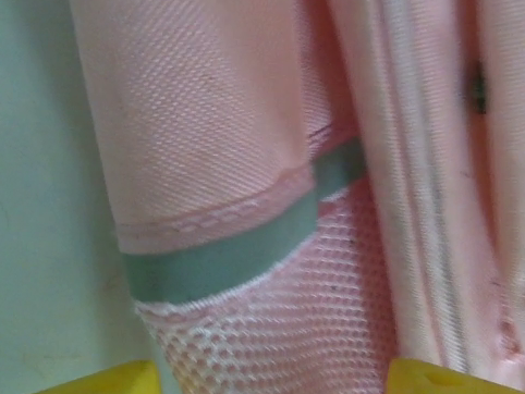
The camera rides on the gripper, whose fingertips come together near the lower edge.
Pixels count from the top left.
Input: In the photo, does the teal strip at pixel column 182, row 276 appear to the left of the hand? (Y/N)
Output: Y.
